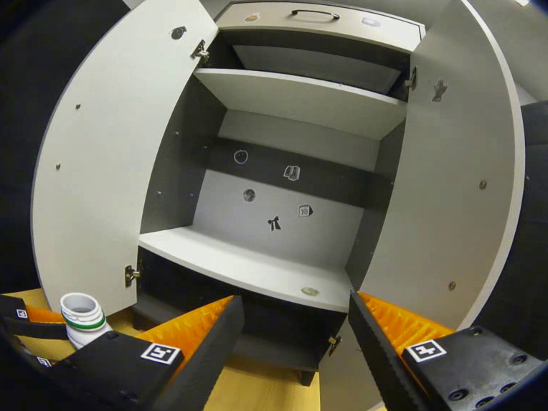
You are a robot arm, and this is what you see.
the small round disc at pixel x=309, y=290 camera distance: 43.1 centimetres
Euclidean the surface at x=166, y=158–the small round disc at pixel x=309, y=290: 44.5 centimetres
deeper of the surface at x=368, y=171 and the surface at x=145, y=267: the surface at x=368, y=171
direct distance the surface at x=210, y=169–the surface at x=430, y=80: 61.8 centimetres
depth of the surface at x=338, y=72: 53.0 centimetres
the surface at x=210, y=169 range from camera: 66.9 centimetres
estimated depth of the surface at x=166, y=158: 46.5 centimetres
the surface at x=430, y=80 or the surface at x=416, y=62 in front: the surface at x=430, y=80
